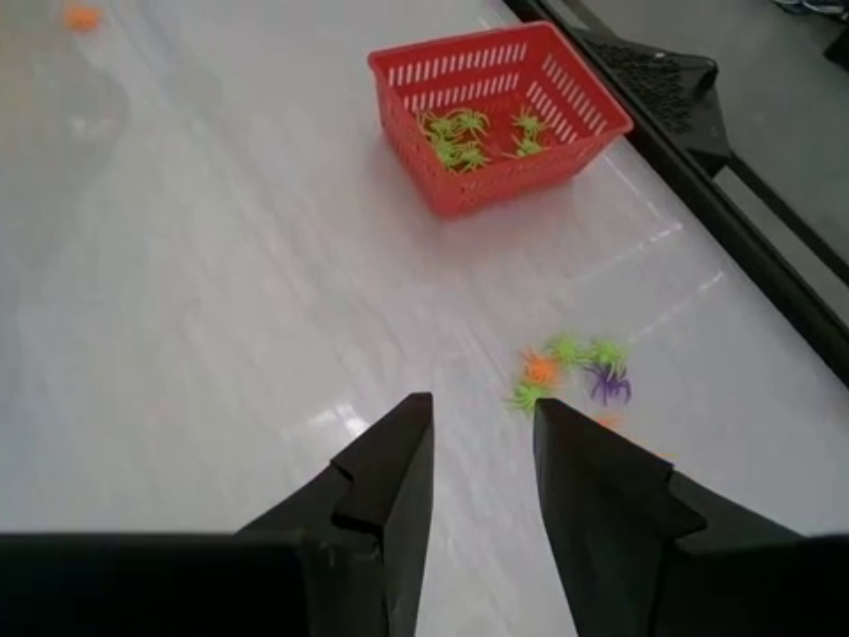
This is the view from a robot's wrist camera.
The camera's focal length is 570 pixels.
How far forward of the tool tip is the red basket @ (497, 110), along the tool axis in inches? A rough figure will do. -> 15 inches more.
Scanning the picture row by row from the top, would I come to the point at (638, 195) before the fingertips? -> Yes.
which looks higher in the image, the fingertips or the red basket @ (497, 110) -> In the image, the red basket @ (497, 110) appears higher than the fingertips.
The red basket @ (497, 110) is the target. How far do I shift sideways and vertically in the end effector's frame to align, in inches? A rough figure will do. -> You'd move 1 inch right and 2 inches up.
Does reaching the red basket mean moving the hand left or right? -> For the red basket, it's right.
